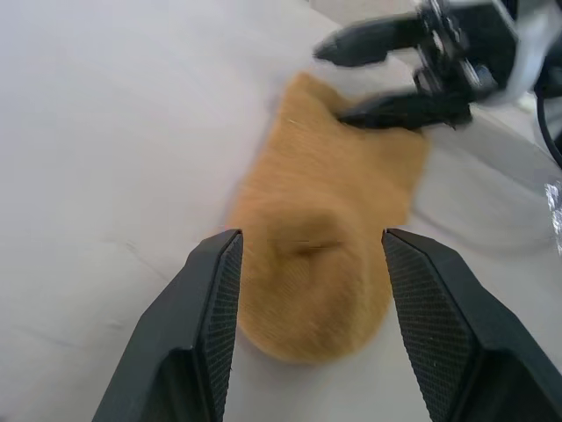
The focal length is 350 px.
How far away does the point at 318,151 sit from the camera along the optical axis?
18.7cm

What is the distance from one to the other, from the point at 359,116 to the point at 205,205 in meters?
0.123

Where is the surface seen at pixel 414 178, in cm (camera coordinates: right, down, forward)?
(8.2, -2.1, 21.3)

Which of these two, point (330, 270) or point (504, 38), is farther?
point (504, 38)

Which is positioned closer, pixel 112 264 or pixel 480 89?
pixel 112 264

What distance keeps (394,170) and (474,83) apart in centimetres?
7.0

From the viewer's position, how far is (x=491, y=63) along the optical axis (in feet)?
0.662

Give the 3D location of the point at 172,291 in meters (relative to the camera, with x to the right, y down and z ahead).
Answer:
(-0.022, 0.016, 0.070)

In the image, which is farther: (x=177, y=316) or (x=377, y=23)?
(x=377, y=23)

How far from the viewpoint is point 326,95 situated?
226 millimetres

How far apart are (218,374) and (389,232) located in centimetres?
6.0

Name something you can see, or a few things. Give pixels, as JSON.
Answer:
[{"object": "sock", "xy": [334, 202]}]

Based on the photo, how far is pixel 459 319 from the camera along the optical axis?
62 millimetres

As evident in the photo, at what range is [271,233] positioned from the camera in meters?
0.131

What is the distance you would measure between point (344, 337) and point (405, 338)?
23mm

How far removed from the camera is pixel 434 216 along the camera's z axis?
0.650ft

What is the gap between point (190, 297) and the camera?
6.7cm

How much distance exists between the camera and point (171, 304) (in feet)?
0.219
